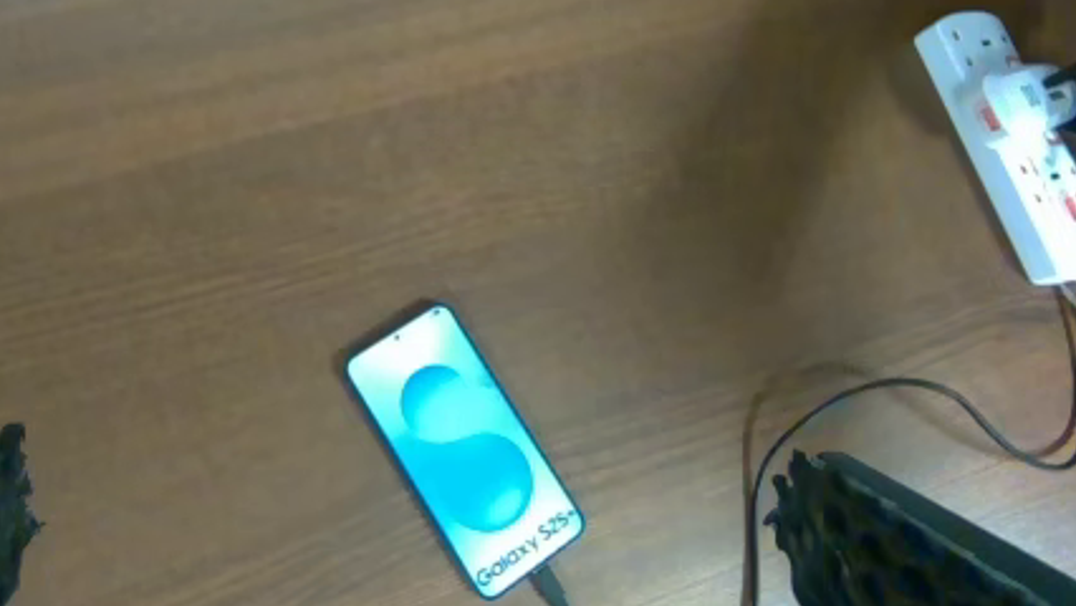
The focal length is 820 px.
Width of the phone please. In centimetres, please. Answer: about 7.4 cm
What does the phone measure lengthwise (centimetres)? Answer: about 15.7 cm
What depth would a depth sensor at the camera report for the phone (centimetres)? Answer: about 47.7 cm
